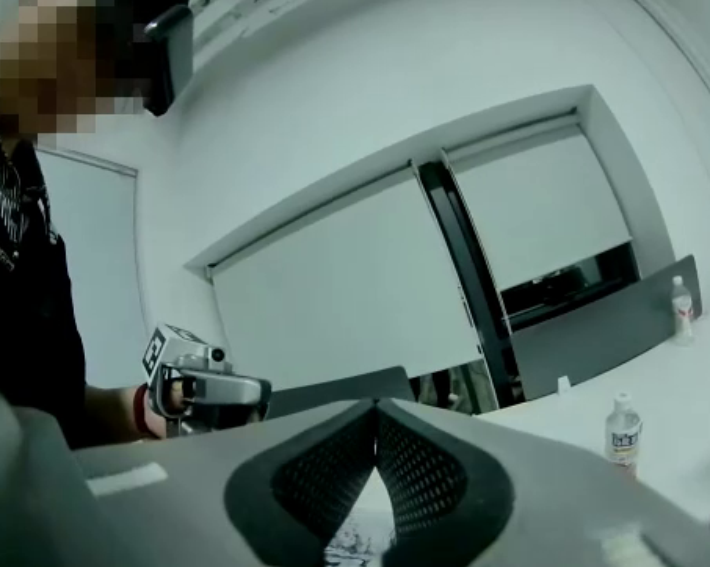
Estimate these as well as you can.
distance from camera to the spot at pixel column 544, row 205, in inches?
30.2 inches

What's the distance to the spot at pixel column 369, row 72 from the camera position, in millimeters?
836 millimeters

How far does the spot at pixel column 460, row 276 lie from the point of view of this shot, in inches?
34.7 inches

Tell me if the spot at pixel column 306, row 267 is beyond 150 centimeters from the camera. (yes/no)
no

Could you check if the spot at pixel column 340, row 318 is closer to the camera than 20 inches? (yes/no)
no

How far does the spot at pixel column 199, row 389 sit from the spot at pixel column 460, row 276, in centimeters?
88.9 centimeters

